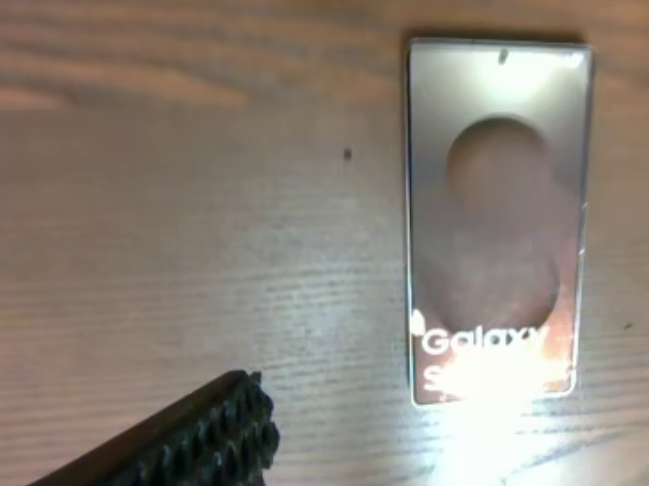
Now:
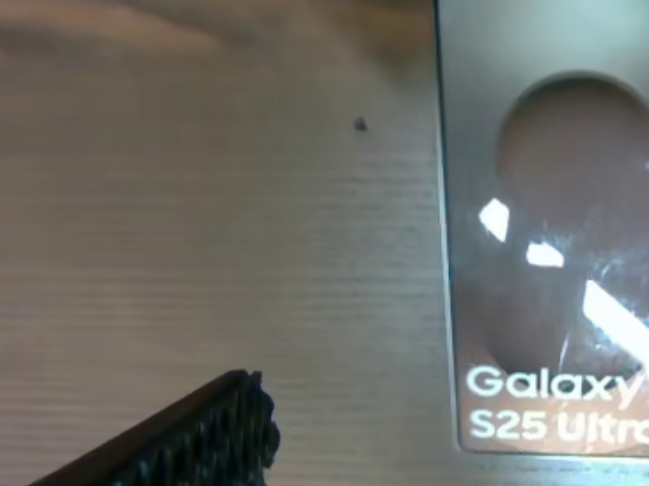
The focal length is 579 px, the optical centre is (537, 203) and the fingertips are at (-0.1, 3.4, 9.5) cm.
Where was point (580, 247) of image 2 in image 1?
[504, 234]
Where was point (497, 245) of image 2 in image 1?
[446, 236]
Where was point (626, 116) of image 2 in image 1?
[530, 143]
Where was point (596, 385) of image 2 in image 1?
[516, 336]
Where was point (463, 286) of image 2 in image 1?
[421, 268]
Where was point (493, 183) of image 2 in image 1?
[444, 191]
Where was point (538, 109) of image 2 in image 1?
[473, 139]
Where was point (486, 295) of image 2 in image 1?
[437, 274]
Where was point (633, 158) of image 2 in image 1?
[536, 171]
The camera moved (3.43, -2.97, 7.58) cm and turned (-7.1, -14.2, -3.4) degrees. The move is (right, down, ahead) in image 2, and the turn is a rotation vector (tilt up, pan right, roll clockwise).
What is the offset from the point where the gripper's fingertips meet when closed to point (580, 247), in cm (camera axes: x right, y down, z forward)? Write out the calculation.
Same point in image 1: (504, 234)
Lens distortion: small
Corrected for the turn = (504, 234) rotated by (7.1, 14.2, 3.4) degrees = (649, 164)
Disparity in y = 164 - 247 = -83 px
Pixels from centre = 164 - 203 = -39 px
Depth = (focal length * move down - pixels from centre * move ahead) / disparity = (579 * (-2.97) - (-39) * 7.58) / (-83) = (-1719.63 - (-295.62)) / (-83) = -1424.01 / (-83) = 17.2 cm
Right of the camera = (x - centre x) * depth / focal length = (580 - 537) * 17.2 / 579 = 1.3 cm
Down from the camera = (y - centre y) * depth / focal length = (247 - 203) * 17.2 / 579 = 1.3 cm
From the fingertips = (right, down, depth) - fingertips = (1.3, 1.3, 17.2) - (-0.1, 3.4, 9.5) = (1.4, -2.1, 7.7) cm
Between the fingers? no
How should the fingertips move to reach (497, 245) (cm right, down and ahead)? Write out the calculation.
Same point in image 1: (446, 236)
Lens distortion: small
Corrected for the turn = (446, 236) rotated by (7.1, 14.2, 3.4) degrees = (591, 163)
Disparity in x = 591 - 497 = 94 px
Pixels from centre = 591 - 537 = 54 px
Depth = (focal length * move right - pixels from centre * move ahead) / disparity = (579 * 3.43 - 54 * 7.58) / 94 = (1985.97 - 409.32) / 94 = 1576.65 / 94 = 16.8 cm
Right of the camera = (x - centre x) * depth / focal length = (497 - 537) * 16.8 / 579 = -1.2 cm
Down from the camera = (y - centre y) * depth / focal length = (245 - 203) * 16.8 / 579 = 1.2 cm
From the fingertips = (right, down, depth) - fingertips = (-1.2, 1.2, 16.8) - (-0.1, 3.4, 9.5) = (-1.1, -2.2, 7.3) cm
Between the fingers? no
